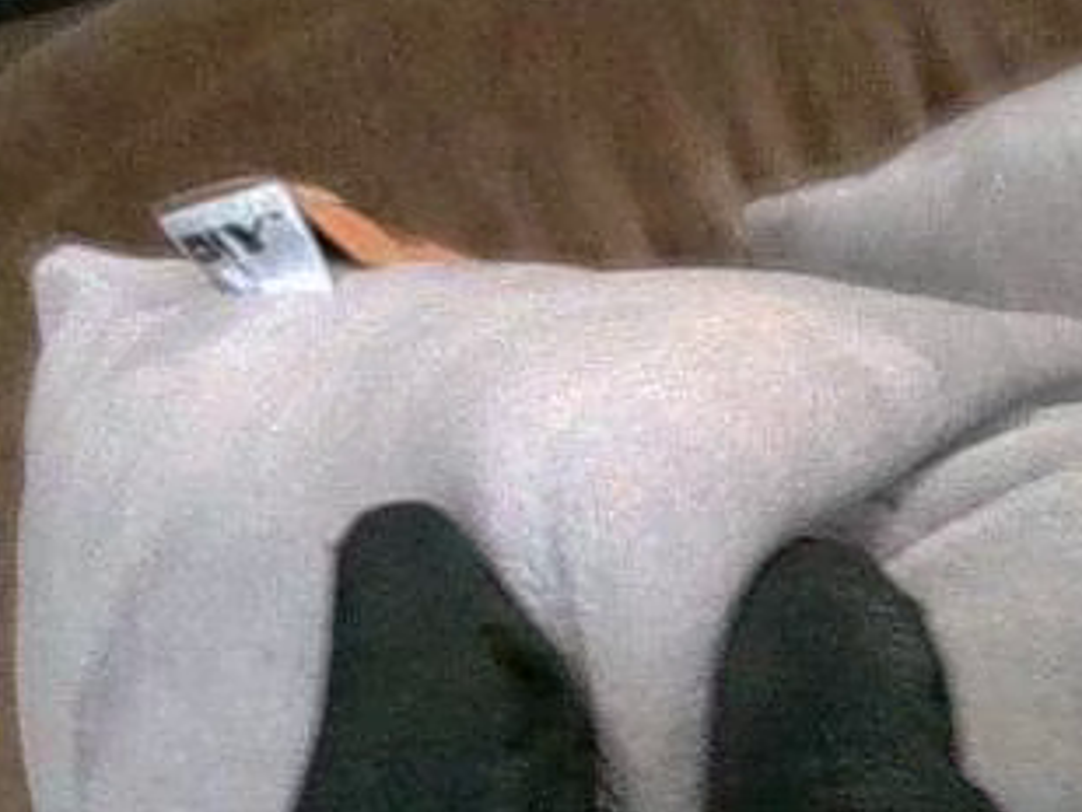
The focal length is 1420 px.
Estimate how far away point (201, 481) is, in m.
0.152
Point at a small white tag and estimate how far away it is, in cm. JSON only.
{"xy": [246, 236], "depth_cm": 19.4}
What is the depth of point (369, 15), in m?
0.482
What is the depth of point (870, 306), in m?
0.112
